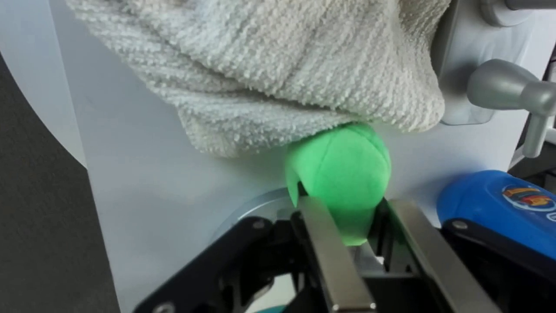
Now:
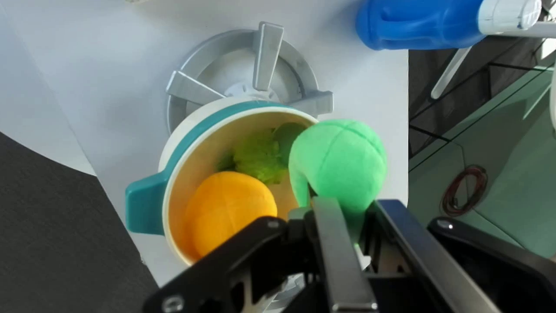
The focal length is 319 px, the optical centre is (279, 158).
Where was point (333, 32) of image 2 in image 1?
[412, 200]
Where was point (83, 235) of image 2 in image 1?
[95, 222]
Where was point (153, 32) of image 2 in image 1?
[224, 176]
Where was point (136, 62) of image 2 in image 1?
[197, 199]
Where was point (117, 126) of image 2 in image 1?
[155, 253]
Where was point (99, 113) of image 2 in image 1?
[142, 238]
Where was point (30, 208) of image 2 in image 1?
[58, 183]
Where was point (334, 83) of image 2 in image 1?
hidden
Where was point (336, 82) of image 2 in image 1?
hidden
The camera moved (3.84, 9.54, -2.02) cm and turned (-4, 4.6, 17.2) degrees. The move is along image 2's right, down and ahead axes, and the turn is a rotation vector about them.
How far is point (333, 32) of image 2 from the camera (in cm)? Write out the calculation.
Match in image 1: (412, 200)
Lens distortion: small
Without the rotation = (412, 200) rotated by (4, -4.6, -17.2) degrees = (386, 141)
Parallax in y = 141 - 32 = 109 px
Pixels from centre = 141 - 158 = -17 px
Depth = (focal length * move down - pixels from centre * move ahead) / parallax = (319 * 9.54 - (-17) * (-2.02)) / 109 = (3043.26 - 34.34) / 109 = 3008.92 / 109 = 27.6 cm
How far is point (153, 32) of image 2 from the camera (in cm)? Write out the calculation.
Match in image 1: (224, 176)
Lens distortion: small
Without the rotation = (224, 176) rotated by (4, -4.6, -17.2) degrees = (202, 174)
Parallax in y = 174 - 32 = 142 px
Pixels from centre = 174 - 158 = 16 px
Depth = (focal length * move down - pixels from centre * move ahead) / parallax = (319 * 9.54 - 16 * (-2.02)) / 142 = (3043.26 - (-32.32)) / 142 = 3075.58 / 142 = 21.7 cm
